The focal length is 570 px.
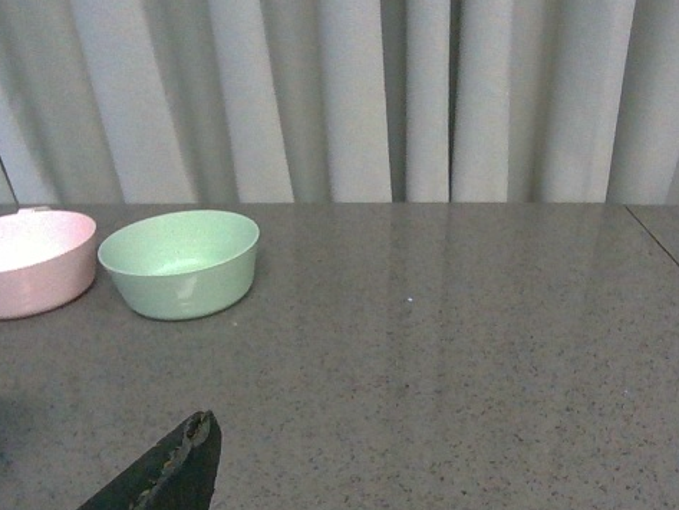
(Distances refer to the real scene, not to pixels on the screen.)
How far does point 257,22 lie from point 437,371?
1.278ft

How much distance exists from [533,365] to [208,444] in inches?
11.95

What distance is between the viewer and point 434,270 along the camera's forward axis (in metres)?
0.49

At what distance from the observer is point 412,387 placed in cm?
34.8

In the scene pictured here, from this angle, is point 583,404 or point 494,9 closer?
point 583,404

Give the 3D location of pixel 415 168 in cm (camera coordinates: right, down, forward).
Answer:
(8.4, -9.4, 62.9)

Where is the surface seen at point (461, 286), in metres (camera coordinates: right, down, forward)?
(0.099, 0.026, 0.458)

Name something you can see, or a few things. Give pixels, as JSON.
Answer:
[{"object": "pink bowl", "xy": [12, 263]}, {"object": "green bowl", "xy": [181, 263]}]

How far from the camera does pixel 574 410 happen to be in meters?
0.32

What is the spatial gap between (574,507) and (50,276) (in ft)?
1.28

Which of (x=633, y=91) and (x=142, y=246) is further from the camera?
(x=633, y=91)

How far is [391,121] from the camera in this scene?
0.62 m

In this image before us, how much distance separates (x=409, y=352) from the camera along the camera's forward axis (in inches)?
14.95

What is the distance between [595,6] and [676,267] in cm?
25.9

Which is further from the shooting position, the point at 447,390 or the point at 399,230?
the point at 399,230

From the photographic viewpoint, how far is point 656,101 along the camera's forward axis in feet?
1.88

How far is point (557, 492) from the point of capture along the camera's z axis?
267mm

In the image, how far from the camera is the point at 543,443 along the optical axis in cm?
29.6
